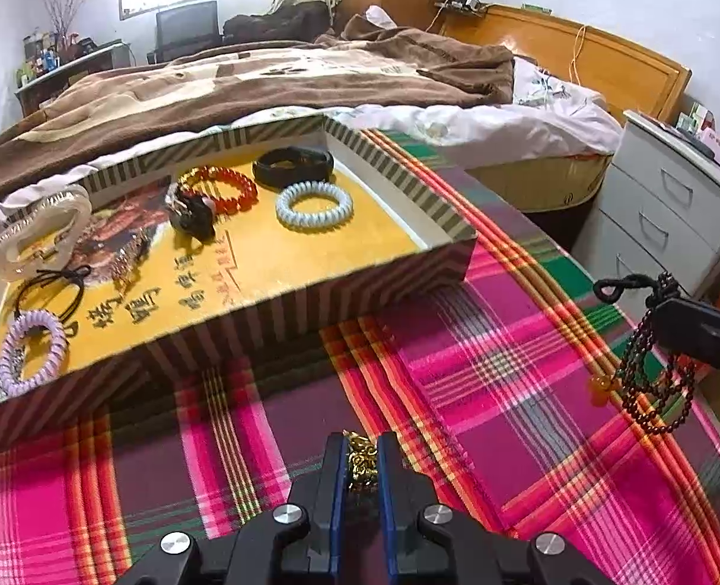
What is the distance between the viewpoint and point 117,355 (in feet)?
0.399

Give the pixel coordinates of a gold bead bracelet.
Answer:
[360,462]

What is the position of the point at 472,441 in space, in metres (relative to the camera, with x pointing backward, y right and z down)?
(-0.141, 0.048, 0.062)

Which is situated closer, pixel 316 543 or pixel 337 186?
pixel 316 543

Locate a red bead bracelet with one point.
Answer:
(219, 187)

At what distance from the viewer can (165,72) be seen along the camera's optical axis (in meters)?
1.022

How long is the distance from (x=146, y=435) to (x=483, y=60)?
133.4 centimetres

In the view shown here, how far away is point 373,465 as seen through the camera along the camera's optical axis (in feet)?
0.396

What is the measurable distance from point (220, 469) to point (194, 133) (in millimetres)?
605

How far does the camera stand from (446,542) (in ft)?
0.207

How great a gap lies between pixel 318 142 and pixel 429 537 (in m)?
0.346

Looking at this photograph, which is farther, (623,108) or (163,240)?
(623,108)

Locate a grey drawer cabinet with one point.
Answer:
[677,200]

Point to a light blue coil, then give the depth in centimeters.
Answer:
(314, 203), 26.0 centimeters

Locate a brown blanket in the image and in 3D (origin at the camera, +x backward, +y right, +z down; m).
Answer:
(249, 81), at (-0.784, -0.273, -0.545)

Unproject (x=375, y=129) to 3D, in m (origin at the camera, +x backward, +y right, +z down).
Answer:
(-0.399, 0.018, -0.193)

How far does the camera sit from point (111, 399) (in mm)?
136

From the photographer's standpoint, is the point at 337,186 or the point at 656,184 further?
the point at 656,184

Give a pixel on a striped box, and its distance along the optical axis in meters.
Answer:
(309,301), 0.159 meters

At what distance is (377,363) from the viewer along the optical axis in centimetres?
16.7

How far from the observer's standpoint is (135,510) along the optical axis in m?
0.107

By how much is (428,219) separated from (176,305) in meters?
0.159

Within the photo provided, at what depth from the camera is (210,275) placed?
200mm
